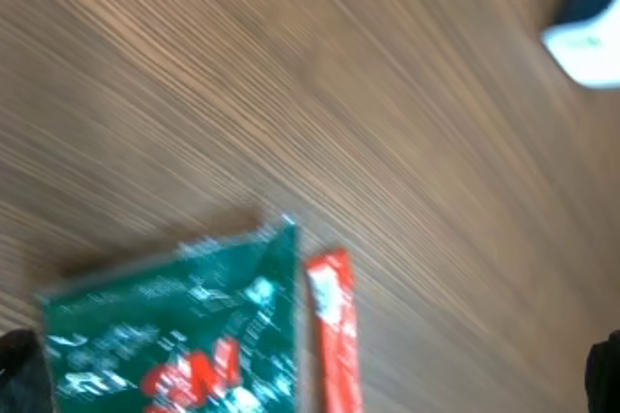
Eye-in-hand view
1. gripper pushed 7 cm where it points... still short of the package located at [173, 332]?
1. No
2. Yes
2. Yes
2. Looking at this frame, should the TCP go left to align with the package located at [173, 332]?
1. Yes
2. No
1. Yes
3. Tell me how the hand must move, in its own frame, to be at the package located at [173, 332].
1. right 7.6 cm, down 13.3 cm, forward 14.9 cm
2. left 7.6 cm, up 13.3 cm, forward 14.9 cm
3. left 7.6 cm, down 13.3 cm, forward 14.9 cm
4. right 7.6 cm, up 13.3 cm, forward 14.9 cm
3. left 7.6 cm, down 13.3 cm, forward 14.9 cm
